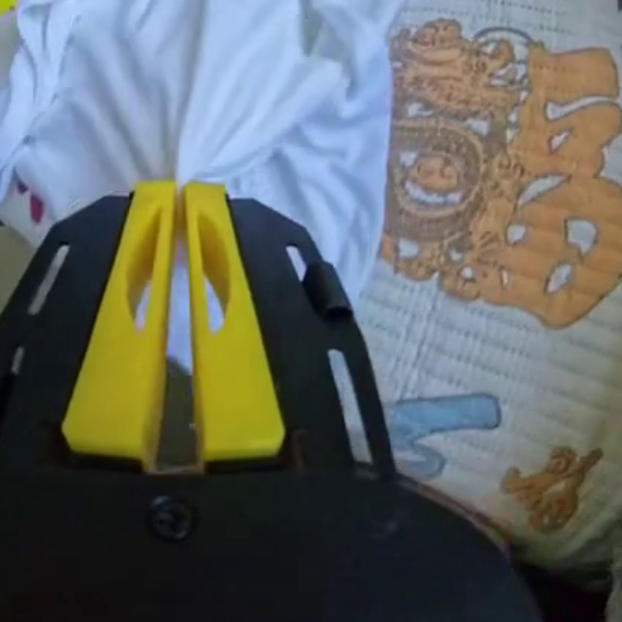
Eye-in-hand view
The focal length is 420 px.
| distance from camera to the point at (460, 11) | 20.7 cm |
| distance to the point at (364, 153) minus distance to the point at (50, 421) | 16.4 cm |
| farther from viewpoint the point at (475, 41) vs the point at (293, 549) | the point at (475, 41) |
| viewer distance to the point at (507, 340) | 21.5 cm |
